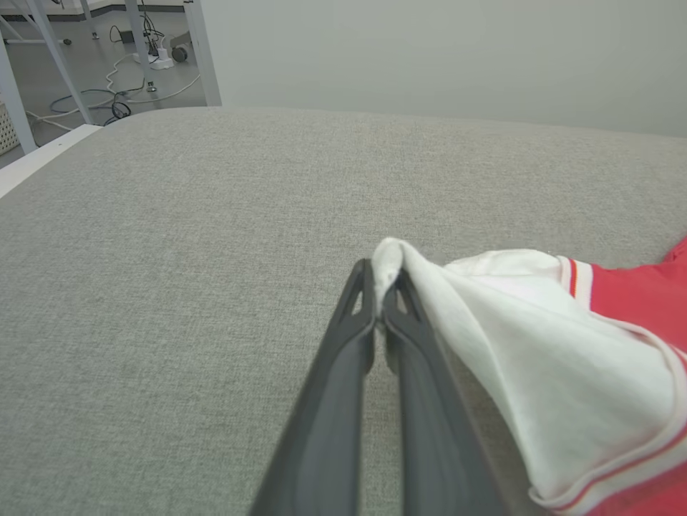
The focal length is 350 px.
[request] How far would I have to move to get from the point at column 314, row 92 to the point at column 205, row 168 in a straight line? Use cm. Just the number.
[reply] 42.1
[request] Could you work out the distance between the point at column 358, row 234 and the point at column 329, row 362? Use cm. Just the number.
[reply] 17.0
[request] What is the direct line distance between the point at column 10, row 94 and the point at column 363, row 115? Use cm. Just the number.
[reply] 99.9
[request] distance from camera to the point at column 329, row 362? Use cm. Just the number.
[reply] 7.1
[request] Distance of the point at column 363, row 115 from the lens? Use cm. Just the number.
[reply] 39.9
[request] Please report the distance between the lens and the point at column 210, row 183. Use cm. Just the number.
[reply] 28.5
